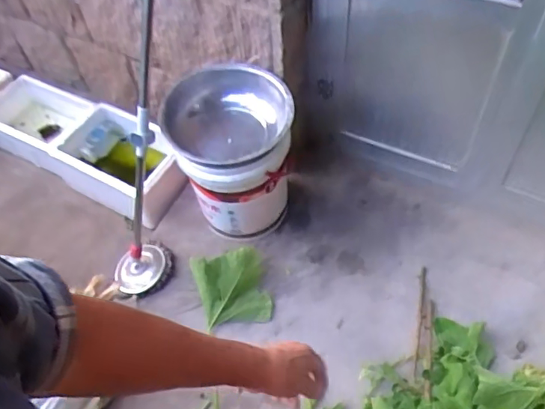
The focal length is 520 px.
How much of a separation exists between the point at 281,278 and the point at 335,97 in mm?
575

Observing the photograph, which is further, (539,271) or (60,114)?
(60,114)

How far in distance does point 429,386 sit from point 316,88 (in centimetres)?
87.5

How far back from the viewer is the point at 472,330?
4.482ft

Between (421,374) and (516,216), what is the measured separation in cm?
54.4

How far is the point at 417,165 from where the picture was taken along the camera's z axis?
1.605 metres

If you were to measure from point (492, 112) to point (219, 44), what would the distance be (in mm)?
778

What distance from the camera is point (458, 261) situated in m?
1.533

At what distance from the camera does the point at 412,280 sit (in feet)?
4.995

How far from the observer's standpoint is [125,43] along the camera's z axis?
1.836m

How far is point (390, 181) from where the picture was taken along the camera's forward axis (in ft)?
5.435

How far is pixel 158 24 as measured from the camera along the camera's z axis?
166.2 centimetres

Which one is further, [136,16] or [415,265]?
[136,16]

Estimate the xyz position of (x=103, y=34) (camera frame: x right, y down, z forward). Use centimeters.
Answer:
(-60.2, -60.7, 187.0)

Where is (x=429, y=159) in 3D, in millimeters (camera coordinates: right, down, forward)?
(471, -136, 1574)

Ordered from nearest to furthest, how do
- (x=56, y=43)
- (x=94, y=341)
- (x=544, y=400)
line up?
1. (x=94, y=341)
2. (x=544, y=400)
3. (x=56, y=43)

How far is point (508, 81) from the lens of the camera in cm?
126.3

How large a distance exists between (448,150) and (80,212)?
4.549ft

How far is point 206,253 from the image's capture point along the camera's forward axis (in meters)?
1.653

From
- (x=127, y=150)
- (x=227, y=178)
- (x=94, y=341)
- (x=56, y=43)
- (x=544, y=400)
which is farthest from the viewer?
(x=56, y=43)

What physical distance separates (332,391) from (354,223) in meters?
0.542

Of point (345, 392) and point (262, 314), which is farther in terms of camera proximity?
point (262, 314)

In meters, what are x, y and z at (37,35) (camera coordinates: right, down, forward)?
(-0.981, -0.706, 2.192)
